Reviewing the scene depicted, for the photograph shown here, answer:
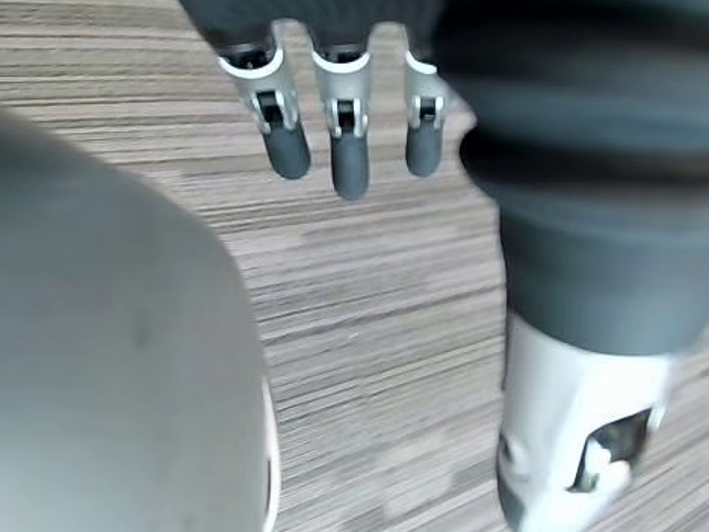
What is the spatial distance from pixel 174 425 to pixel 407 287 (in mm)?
592

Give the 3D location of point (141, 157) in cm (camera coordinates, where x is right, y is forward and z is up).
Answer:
(-24.7, 56.5, 12.7)

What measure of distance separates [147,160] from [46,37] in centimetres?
16.6

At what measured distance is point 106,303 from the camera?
0.093 meters

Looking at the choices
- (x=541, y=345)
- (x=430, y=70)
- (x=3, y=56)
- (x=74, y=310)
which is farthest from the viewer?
(x=3, y=56)

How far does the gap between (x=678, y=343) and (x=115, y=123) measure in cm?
62.0

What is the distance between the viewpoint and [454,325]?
2.289 ft

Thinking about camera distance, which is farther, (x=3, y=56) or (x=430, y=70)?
(x=3, y=56)

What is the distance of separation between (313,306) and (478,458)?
13.78 inches

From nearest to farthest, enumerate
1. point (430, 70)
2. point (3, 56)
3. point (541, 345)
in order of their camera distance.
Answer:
point (541, 345), point (430, 70), point (3, 56)

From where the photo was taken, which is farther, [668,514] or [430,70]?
[668,514]

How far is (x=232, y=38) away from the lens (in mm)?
92

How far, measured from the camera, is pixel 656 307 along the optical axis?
5.5 centimetres

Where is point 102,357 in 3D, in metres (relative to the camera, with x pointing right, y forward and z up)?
(-0.045, 0.087, -0.017)

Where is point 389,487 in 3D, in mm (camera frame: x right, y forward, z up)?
(50, 626, -304)

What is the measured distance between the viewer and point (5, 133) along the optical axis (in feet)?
0.332

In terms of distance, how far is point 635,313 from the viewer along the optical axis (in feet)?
0.182

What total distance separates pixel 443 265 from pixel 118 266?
63.3 centimetres

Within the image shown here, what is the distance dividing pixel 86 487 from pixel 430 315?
2.058 feet

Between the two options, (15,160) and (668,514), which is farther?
(668,514)

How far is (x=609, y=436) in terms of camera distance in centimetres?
6.6

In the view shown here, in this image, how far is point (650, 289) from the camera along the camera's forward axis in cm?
5.3

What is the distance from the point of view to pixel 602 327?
0.189 ft
